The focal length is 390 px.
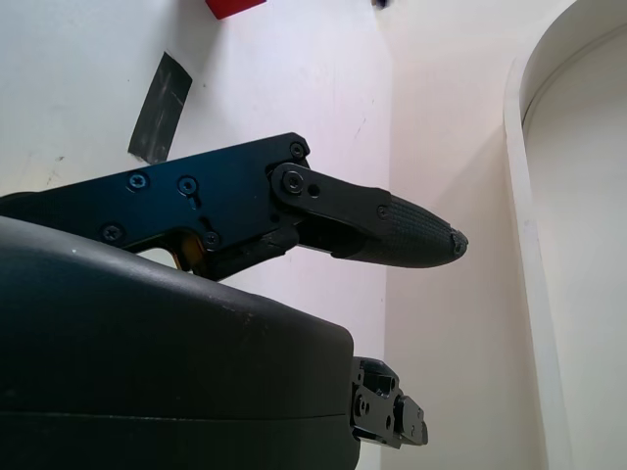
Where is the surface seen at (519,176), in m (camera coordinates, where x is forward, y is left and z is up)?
(0.713, -0.368, 0.110)

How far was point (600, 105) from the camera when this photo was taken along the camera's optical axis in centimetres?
79.0

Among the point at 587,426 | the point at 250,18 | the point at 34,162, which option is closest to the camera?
the point at 34,162

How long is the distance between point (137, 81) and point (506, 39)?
0.944 metres

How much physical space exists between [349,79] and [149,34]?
0.434m

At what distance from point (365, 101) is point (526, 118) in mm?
393

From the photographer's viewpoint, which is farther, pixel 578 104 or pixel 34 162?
pixel 578 104

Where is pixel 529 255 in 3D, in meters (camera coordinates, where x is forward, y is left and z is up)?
(0.627, -0.340, -0.031)

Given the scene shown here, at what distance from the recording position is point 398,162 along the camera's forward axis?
87.5 centimetres

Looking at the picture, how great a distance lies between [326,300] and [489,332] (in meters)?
0.361

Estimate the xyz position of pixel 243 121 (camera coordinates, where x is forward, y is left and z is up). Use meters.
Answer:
(0.348, 0.071, 0.103)

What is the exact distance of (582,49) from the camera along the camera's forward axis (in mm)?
846

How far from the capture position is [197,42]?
0.979ft

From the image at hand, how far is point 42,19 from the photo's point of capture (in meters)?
0.193

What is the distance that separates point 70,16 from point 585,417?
77.5 centimetres

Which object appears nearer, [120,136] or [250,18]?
[120,136]

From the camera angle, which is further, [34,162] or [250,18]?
[250,18]

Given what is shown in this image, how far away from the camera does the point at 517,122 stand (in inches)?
30.21

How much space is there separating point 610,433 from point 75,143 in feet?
2.471

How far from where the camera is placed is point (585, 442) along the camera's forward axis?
0.577m

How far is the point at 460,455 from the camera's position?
0.623m

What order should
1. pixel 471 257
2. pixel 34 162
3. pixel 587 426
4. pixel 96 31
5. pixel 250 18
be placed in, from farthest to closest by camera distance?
pixel 471 257 → pixel 587 426 → pixel 250 18 → pixel 96 31 → pixel 34 162

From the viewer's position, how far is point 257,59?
38.1 centimetres
